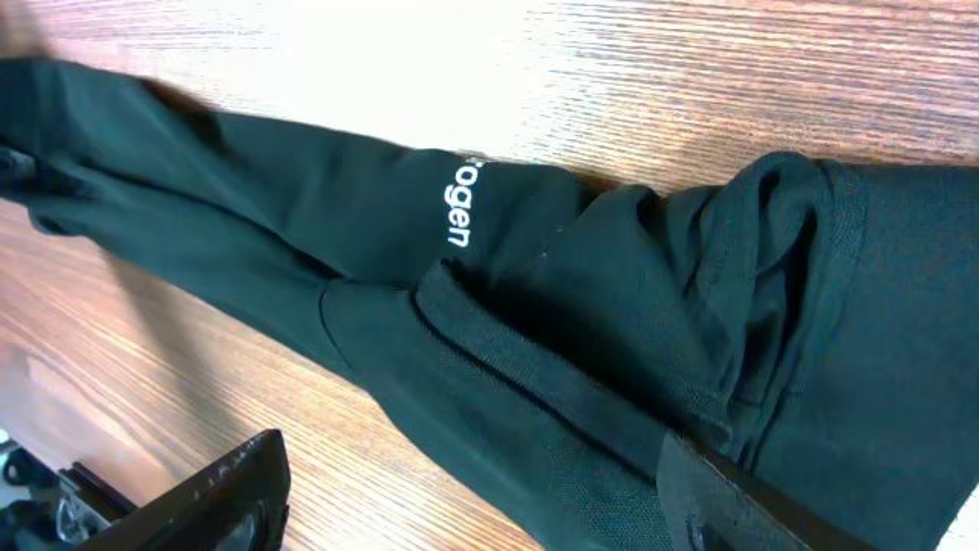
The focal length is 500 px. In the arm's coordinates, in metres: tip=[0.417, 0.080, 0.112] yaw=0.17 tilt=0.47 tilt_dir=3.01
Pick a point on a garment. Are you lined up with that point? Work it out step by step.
Garment: pixel (559, 322)
Where the gripper would land: (589, 321)
Gap right in the image ≈ -0.011 m
Gap up in the image ≈ -0.002 m
Image right, in the arm's axes = (cos(yaw), sin(yaw)) = (cos(0.17), sin(0.17)) = (0.986, 0.169)
Image up, in the arm's axes = (-sin(yaw), cos(yaw)) = (-0.169, 0.986)
Move = gap right × image right + gap up × image up = -0.011 × (0.986, 0.169) + (-0.002) × (-0.169, 0.986) = (-0.011, -0.004) m
Goal = tip + move = (0.417, 0.080) + (-0.011, -0.004) = (0.406, 0.076) m
Length of the move = √((-0.011)² + (-0.004)²) = 0.012 m
Lined up (within 0.02 m)? 0.012 < 0.02, so yes
